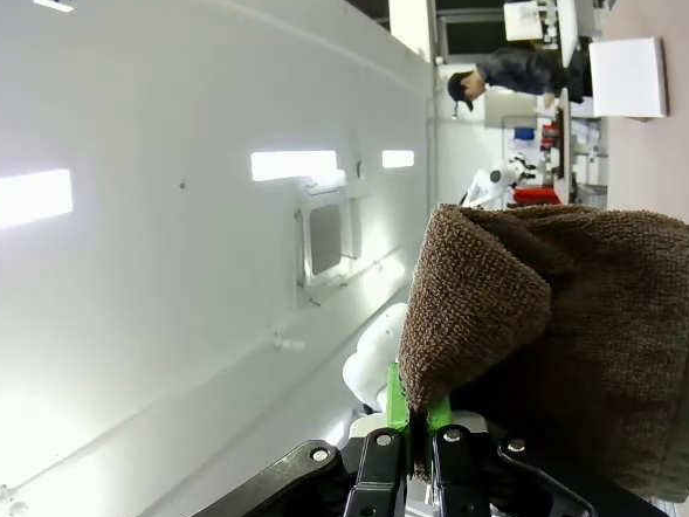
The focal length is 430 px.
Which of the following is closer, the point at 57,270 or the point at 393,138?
the point at 57,270

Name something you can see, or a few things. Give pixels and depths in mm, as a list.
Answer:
- rag [562,333]: 117 mm

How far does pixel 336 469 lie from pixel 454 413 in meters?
0.037

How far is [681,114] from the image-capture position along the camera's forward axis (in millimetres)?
350

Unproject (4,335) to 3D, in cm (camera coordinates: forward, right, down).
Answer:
(118.8, -123.9, 27.7)

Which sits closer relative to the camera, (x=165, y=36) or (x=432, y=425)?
(x=432, y=425)

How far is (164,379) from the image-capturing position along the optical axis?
1918 millimetres

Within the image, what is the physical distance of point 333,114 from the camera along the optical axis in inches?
128.33

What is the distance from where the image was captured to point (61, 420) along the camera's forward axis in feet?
4.570

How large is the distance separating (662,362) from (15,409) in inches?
71.85

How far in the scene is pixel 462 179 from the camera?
5565 mm

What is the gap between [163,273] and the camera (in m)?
1.909

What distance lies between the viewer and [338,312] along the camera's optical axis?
348.6cm

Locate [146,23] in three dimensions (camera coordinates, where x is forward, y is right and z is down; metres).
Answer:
(1.640, -0.916, -1.103)

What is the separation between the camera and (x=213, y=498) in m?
2.178

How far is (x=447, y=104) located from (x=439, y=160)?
0.782 meters

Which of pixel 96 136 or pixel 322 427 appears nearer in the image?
pixel 96 136

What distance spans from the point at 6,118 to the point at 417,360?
1685 millimetres
